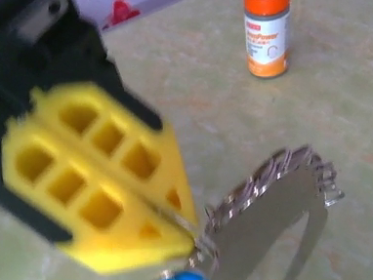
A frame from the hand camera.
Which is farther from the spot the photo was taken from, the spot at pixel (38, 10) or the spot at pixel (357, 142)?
The spot at pixel (357, 142).
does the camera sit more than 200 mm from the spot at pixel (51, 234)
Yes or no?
No.
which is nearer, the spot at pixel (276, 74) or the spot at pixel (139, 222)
The spot at pixel (139, 222).
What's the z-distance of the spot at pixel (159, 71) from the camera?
About 542 mm.
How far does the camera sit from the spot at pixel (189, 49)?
About 567 mm.
